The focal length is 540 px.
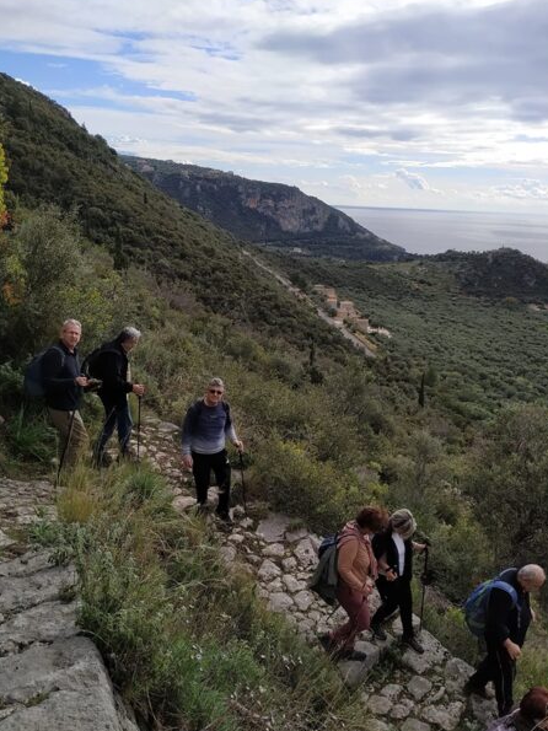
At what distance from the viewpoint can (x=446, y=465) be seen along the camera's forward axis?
14302mm

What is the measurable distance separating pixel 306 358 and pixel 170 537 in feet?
71.6

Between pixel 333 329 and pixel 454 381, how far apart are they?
10.7m

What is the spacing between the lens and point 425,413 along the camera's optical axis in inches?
1147

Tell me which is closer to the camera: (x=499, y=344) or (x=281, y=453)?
(x=281, y=453)

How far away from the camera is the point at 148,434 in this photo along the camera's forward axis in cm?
844

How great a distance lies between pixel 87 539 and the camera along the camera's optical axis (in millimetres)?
3545

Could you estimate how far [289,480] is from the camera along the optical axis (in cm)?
732

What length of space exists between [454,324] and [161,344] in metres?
65.5

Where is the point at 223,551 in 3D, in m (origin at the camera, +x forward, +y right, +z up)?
(5.68, -0.55, -2.00)

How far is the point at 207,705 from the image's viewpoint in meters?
2.79

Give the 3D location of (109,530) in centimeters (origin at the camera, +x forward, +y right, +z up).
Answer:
(372, -115, -116)

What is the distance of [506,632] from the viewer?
4.37 meters

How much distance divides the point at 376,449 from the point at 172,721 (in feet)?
43.3

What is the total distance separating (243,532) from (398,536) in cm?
221

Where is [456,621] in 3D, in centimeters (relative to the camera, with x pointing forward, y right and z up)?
(626, 219, -307)

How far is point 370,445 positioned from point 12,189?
23.2 m

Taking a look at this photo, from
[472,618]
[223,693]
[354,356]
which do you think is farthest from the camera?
[354,356]

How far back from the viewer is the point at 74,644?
274 centimetres

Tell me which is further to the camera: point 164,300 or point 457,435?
point 457,435

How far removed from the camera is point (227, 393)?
36.8 ft

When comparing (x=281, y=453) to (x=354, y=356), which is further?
(x=354, y=356)

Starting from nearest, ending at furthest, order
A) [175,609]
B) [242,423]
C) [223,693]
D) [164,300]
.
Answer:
1. [223,693]
2. [175,609]
3. [242,423]
4. [164,300]
